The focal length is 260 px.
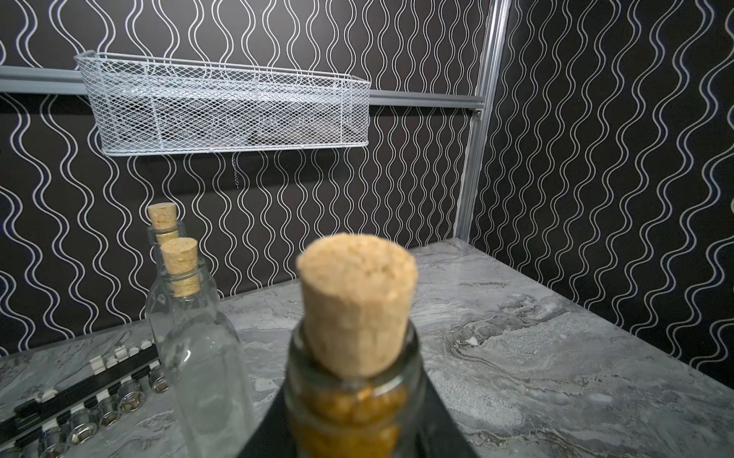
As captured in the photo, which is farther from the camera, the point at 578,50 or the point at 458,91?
the point at 458,91

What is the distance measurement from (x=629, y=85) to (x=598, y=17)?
14.8 cm

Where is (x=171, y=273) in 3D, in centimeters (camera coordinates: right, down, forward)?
(-13.2, 3.7, 17.7)

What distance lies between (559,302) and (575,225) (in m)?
0.173

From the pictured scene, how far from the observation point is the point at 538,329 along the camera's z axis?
0.500 m

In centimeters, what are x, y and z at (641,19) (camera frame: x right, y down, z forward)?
(50.5, -33.1, 46.2)

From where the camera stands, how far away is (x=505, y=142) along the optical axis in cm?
73.2

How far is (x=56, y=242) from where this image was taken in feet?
1.409

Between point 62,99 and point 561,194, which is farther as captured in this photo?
point 561,194

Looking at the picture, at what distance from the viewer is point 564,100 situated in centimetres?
58.9

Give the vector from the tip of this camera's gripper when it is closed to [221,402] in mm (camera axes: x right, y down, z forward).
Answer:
(-118, 98, 122)

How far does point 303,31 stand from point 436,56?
34.5 cm

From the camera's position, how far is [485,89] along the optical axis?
0.740 m

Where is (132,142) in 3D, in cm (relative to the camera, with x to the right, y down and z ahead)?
(-29.4, -8.9, 33.0)

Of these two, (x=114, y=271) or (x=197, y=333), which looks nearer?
(x=197, y=333)

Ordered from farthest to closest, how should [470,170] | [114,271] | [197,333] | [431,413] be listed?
[470,170] > [114,271] > [197,333] > [431,413]

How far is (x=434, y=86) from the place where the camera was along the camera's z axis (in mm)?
682

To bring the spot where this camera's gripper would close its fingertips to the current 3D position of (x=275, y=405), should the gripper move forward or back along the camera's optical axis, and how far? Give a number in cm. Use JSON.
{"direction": "back", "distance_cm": 2.9}

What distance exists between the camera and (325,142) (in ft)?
1.481

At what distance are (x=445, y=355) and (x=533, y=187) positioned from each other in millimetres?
490

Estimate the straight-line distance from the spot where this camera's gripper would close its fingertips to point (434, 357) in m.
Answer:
0.404

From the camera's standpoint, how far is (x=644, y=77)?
0.468m

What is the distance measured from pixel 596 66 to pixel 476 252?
479 millimetres

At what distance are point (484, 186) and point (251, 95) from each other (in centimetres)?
70.8

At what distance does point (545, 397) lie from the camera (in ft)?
1.248

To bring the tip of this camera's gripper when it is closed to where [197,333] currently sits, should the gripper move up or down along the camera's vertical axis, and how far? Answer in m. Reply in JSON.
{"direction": "down", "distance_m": 0.035}

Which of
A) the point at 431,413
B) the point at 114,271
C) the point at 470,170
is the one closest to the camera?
the point at 431,413
